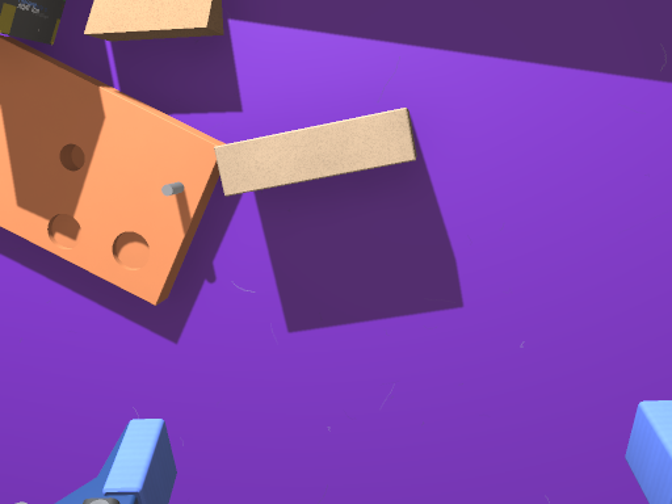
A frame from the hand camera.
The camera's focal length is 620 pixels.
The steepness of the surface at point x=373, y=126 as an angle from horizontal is 0°.
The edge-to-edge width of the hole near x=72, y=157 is 20 mm.
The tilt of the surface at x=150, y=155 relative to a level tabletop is 0°.
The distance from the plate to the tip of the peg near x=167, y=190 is 21 mm.
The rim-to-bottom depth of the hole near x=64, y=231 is 6 mm.
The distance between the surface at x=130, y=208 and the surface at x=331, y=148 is 167 mm.
